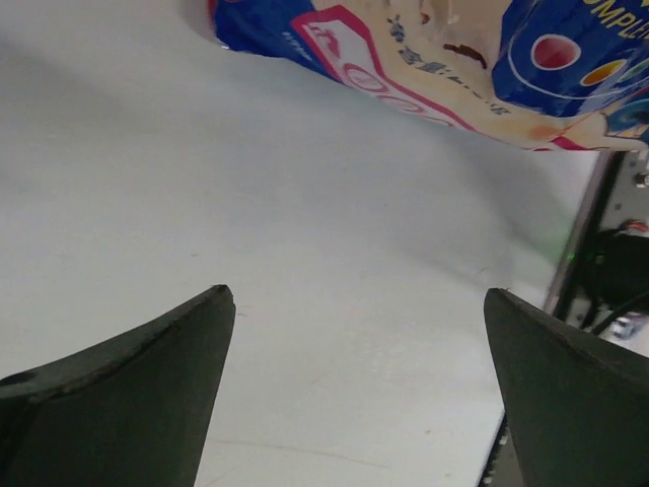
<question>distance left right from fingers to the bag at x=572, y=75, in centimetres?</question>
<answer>right: 6.3 centimetres</answer>
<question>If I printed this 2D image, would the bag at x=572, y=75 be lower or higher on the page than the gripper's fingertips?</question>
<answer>higher</answer>
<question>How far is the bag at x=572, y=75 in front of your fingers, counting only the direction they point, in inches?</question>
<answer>around 1.3 inches</answer>
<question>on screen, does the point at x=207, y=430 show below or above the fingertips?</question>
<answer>below</answer>
